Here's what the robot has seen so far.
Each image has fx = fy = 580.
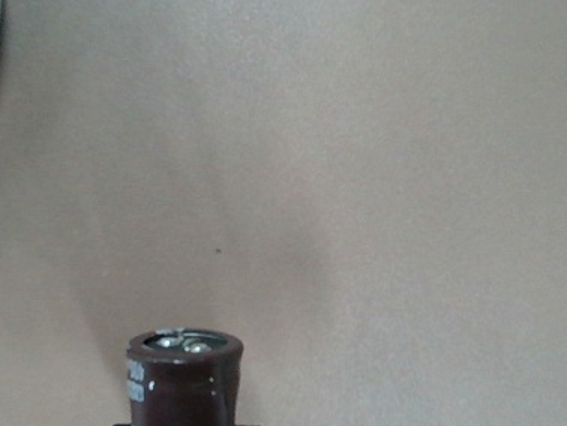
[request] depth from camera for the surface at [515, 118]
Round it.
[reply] 20 centimetres
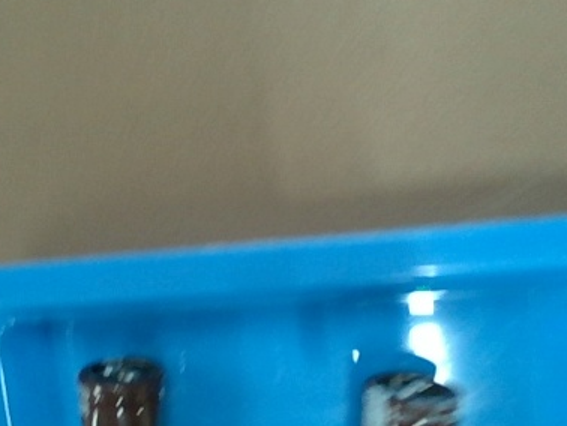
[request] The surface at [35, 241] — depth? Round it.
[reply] 21 centimetres
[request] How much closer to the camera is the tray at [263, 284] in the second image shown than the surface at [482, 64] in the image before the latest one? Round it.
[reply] 3 centimetres
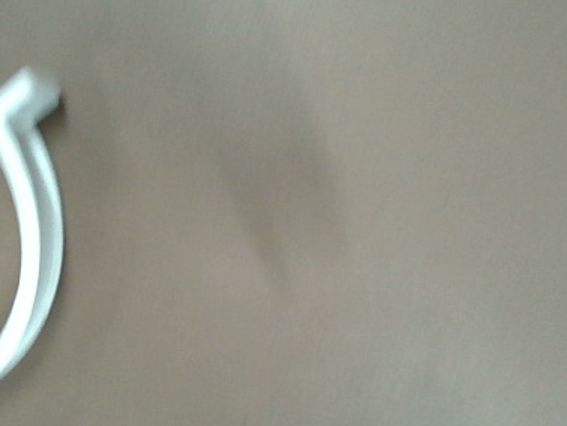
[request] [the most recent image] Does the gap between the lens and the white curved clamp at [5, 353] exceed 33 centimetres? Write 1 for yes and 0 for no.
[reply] 0
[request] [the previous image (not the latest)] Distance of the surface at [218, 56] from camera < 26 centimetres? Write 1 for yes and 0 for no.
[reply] 1
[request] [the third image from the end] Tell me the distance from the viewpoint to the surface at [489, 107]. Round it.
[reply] 20 centimetres
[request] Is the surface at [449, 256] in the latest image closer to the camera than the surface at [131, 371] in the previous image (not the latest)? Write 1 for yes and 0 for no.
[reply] 0
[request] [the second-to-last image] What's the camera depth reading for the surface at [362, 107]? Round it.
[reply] 20 centimetres
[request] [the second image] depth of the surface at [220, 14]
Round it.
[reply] 20 centimetres
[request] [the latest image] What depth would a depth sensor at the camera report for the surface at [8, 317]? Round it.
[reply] 24 centimetres
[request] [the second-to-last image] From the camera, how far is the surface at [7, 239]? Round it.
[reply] 21 centimetres
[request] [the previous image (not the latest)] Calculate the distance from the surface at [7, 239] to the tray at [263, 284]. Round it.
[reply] 10 centimetres
